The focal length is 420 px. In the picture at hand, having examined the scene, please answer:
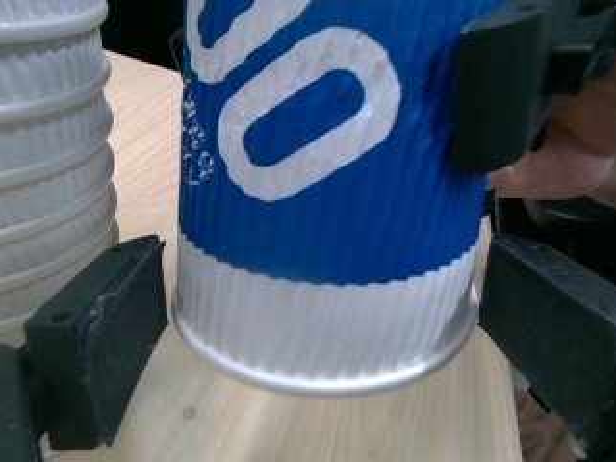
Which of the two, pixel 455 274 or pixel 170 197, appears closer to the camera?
pixel 455 274

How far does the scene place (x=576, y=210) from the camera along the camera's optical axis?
0.346 meters

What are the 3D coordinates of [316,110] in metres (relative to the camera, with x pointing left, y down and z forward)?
(-0.001, -0.019, 0.067)

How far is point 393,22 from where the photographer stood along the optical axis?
6.2cm

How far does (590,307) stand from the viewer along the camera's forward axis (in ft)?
0.224

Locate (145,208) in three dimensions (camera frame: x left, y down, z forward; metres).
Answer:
(0.115, -0.016, 0.287)

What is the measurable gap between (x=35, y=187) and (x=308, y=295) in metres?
0.071

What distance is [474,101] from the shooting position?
0.210 ft

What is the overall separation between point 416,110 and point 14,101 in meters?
0.079

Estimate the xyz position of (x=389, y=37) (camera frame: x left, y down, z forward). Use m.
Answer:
(-0.012, -0.029, 0.063)

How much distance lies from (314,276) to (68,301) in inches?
1.63

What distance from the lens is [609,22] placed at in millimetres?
80

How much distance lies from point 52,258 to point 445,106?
104 millimetres

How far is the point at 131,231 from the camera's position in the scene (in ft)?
0.868

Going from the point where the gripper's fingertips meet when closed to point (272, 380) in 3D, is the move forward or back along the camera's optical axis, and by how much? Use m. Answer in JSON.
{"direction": "back", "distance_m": 0.031}

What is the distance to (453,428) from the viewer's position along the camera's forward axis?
0.209 m

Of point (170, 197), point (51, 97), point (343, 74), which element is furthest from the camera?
point (170, 197)

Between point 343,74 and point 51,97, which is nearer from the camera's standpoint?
point 343,74

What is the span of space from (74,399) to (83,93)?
0.070m

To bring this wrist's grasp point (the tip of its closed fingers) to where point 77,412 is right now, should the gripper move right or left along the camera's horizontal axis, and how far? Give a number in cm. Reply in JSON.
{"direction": "left", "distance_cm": 3.9}

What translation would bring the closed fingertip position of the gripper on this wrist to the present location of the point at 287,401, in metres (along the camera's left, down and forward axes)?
(0.013, 0.073, 0.084)

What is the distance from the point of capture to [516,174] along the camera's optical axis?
16.8 cm

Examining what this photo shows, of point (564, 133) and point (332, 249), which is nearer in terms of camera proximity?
point (332, 249)

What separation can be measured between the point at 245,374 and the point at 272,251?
28mm

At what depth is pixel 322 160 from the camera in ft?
0.228

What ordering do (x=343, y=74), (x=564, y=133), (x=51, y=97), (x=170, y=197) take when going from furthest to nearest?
(x=170, y=197)
(x=564, y=133)
(x=51, y=97)
(x=343, y=74)

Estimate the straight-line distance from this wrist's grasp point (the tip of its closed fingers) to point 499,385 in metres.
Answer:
0.180
